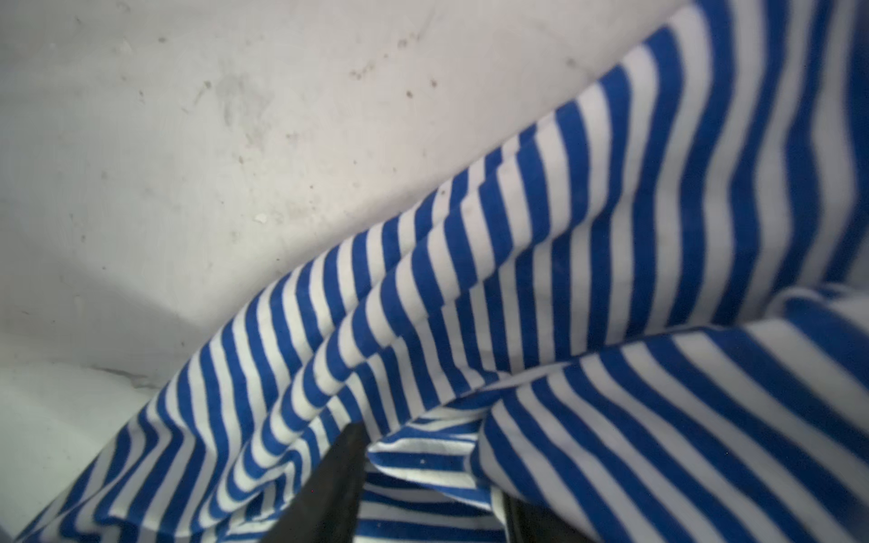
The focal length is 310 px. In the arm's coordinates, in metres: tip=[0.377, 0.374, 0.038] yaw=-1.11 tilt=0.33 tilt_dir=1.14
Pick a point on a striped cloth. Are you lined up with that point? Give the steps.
Striped cloth: at (674, 140)
Spot straight below the gripper: (427, 434)
Error right in the image: about 0.059 m
Error up in the image: about 0.080 m
Image right, in the arm's axes = (cos(yaw), sin(yaw)) = (cos(-1.11), sin(-1.11)) = (0.445, -0.896)
Image up, in the arm's axes = (-sin(yaw), cos(yaw)) = (0.896, 0.445)
Move = error right * image right + error up * image up = 0.059 * (0.445, -0.896) + 0.080 * (0.896, 0.445) = (0.098, -0.017) m
New position = tip + move = (0.377, 0.374) + (0.098, -0.017) = (0.475, 0.357) m
Distance to move = sqrt(0.098^2 + (-0.017)^2) = 0.099 m
Lined up (within 0.02 m)? 0.099 >= 0.02, so no
